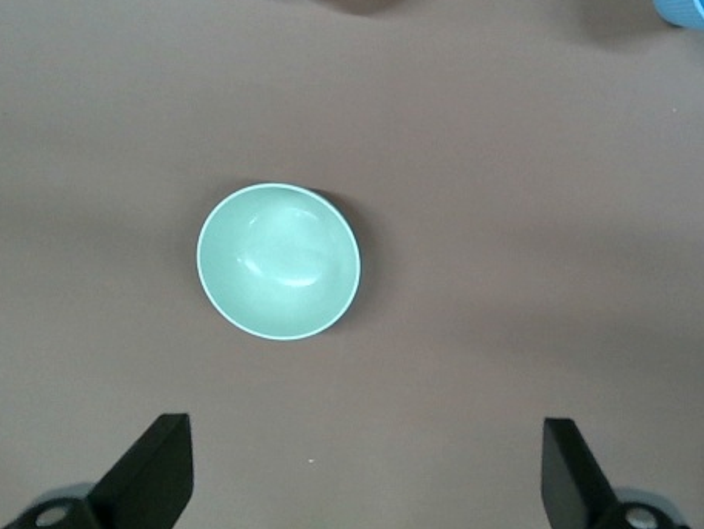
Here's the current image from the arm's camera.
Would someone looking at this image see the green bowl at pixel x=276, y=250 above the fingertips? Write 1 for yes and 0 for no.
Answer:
1
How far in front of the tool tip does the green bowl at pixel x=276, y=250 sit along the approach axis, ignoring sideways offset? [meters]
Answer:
0.375m
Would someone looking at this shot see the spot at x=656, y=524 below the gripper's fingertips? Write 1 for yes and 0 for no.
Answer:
1
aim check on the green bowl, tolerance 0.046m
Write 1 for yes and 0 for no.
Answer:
0
